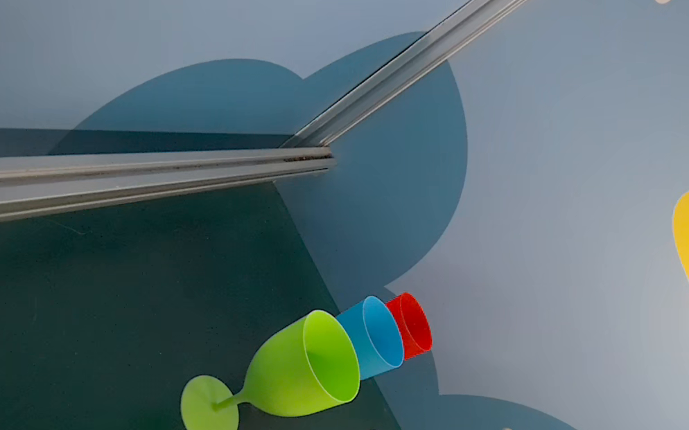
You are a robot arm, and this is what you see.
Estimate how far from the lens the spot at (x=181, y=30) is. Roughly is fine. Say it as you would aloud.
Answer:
fifteen inches
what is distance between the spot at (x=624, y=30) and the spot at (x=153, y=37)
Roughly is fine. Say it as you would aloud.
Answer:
twenty-three inches
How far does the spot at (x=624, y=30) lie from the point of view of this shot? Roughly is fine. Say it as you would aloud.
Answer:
twenty-five inches
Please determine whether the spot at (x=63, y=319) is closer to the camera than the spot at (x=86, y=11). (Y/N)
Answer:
N
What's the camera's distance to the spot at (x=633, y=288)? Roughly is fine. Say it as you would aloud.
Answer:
twenty-six inches
